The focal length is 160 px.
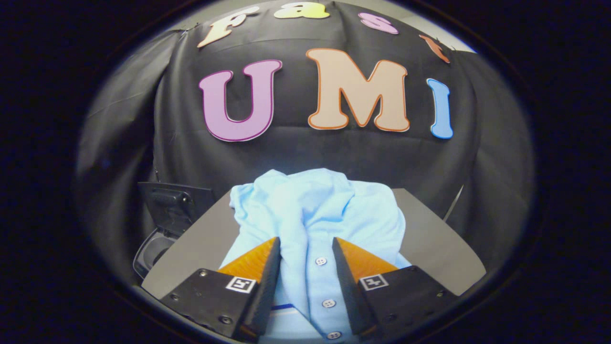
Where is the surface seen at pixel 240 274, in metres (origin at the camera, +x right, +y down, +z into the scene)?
(-0.043, 0.068, 0.073)

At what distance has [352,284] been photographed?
0.224 ft

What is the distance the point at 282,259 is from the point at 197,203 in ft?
0.951

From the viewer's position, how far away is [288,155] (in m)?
0.444

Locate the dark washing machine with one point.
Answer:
[155,251]

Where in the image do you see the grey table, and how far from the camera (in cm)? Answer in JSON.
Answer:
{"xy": [429, 239], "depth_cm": 14.7}

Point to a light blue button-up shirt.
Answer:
[314, 210]

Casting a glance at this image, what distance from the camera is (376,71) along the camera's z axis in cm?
32.0

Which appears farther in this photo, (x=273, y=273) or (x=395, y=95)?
(x=395, y=95)

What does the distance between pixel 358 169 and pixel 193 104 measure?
61.5 cm

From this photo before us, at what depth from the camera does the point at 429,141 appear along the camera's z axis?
1.372 ft

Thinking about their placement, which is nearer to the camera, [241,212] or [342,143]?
[241,212]

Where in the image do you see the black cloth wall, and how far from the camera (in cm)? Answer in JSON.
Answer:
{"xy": [310, 153], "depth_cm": 44.1}

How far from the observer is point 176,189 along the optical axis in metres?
0.269

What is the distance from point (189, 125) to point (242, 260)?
556mm

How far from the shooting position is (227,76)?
32.6 cm

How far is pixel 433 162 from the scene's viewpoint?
451mm

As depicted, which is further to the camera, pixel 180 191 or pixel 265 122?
pixel 265 122

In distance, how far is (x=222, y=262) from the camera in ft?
0.383

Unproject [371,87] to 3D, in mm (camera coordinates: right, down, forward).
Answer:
(173, -294, 344)

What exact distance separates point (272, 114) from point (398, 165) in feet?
1.410
